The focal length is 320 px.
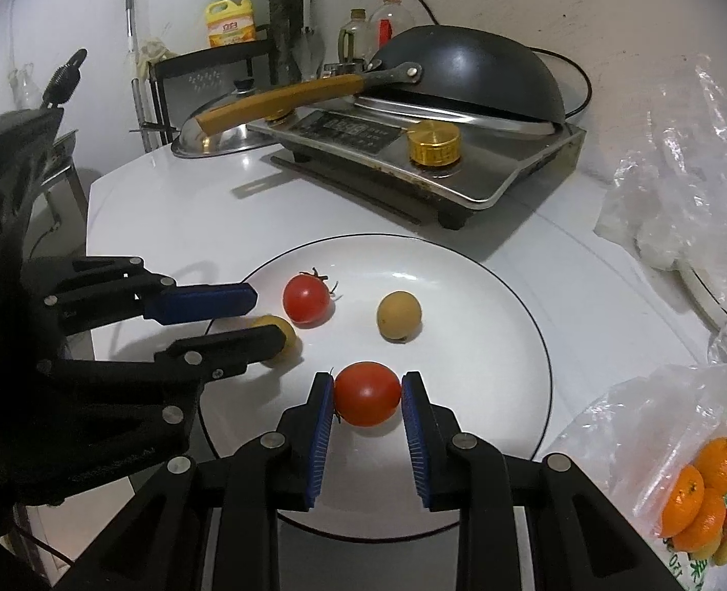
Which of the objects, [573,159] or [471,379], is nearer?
[471,379]

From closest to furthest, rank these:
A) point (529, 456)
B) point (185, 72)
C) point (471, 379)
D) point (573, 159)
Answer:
point (529, 456) → point (471, 379) → point (573, 159) → point (185, 72)

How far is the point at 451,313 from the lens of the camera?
0.186 metres

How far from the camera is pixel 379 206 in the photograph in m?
0.298

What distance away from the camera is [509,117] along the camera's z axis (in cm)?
28.2

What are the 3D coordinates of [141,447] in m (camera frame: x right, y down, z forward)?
(-0.063, 0.043, 0.065)

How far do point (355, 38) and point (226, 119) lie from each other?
540mm

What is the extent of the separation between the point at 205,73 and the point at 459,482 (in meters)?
1.181

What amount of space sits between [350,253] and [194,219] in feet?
0.646

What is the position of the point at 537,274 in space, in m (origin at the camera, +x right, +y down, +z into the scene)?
(0.143, -0.017, 0.232)

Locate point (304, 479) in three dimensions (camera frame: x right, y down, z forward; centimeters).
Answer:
(-1.5, 4.6, 6.8)

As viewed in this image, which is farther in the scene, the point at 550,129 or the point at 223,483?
the point at 550,129

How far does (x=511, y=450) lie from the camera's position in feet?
0.375

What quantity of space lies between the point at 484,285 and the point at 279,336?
12.1 centimetres

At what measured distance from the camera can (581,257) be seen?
0.825 ft

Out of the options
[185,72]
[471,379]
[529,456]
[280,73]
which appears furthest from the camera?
[280,73]

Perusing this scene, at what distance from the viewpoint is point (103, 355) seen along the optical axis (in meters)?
0.168

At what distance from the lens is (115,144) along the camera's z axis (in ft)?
2.792

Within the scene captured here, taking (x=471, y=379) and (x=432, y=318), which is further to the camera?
(x=432, y=318)

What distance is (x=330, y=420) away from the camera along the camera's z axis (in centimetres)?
10.7

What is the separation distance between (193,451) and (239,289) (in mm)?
91

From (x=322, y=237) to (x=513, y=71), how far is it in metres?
0.301

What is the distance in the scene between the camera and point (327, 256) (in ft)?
0.661
